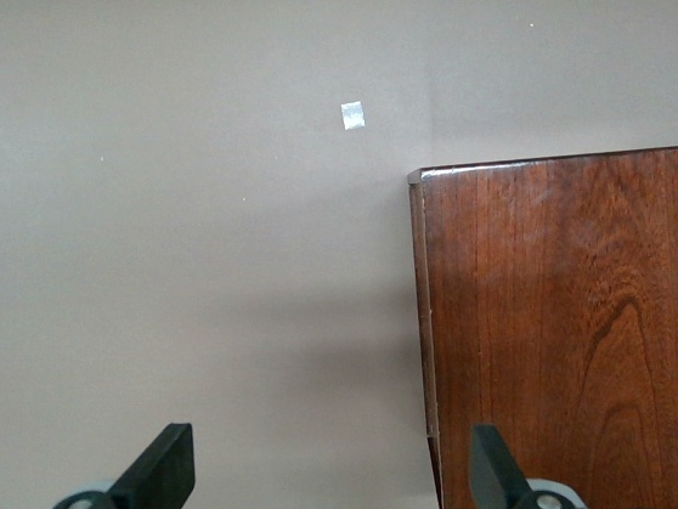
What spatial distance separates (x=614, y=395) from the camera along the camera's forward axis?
1.204 feet

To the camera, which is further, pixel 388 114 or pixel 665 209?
pixel 388 114

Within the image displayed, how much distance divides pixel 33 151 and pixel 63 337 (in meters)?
0.24

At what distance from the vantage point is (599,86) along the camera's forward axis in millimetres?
525

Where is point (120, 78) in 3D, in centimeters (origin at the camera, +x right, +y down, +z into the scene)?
(-25.9, -21.0, 57.1)

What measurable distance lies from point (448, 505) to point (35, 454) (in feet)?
1.87

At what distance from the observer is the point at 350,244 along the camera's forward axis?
1.893 feet

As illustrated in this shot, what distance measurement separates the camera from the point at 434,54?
1.760 feet

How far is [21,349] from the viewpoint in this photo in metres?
0.63

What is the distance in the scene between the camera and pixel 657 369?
1.185 ft

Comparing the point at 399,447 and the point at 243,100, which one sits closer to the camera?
the point at 243,100

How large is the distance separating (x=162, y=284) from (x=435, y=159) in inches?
14.69

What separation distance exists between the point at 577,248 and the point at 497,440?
0.879 feet

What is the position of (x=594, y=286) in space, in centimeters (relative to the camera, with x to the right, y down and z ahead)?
(19.9, 2.5, 35.6)

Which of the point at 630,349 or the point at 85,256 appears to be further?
the point at 85,256

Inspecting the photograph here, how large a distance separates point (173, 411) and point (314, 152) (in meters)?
0.38

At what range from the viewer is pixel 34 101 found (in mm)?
584

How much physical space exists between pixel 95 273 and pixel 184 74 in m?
0.27

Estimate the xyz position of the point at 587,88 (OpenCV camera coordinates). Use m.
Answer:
(0.286, -0.192, 0.527)

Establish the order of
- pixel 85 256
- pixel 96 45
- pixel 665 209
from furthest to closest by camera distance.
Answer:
pixel 85 256 > pixel 96 45 > pixel 665 209

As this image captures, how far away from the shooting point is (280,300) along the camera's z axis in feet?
1.95

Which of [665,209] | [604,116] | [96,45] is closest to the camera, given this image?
[665,209]

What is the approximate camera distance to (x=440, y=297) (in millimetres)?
367
